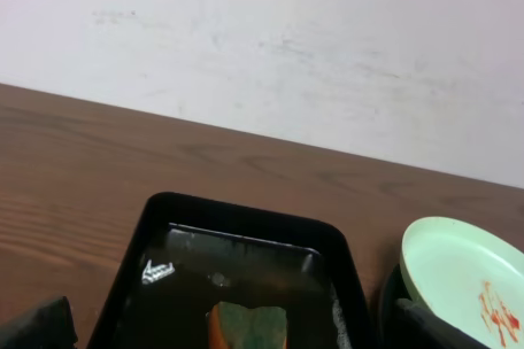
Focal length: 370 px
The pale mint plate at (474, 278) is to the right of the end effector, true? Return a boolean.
true

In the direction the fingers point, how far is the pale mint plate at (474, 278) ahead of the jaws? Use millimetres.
223 mm in the pointing direction.

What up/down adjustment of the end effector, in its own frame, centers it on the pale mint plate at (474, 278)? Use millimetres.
Shift 175 mm down.

